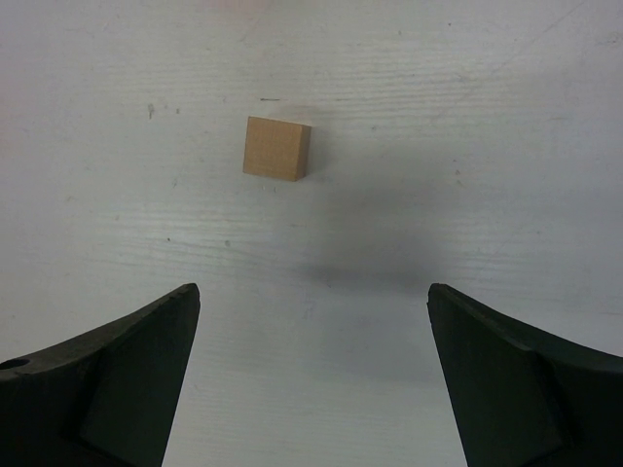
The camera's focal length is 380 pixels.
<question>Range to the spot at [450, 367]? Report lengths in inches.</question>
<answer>around 5.0 in</answer>
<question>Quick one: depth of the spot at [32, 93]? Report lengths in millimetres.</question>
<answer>around 201 mm</answer>
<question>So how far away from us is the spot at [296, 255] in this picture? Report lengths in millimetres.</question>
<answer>around 200 mm</answer>
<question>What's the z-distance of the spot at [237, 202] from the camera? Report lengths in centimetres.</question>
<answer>around 19.9 cm</answer>
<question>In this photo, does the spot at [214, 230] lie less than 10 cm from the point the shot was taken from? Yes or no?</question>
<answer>no</answer>
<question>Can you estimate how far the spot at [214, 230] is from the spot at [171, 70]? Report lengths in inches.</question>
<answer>around 3.2 in</answer>
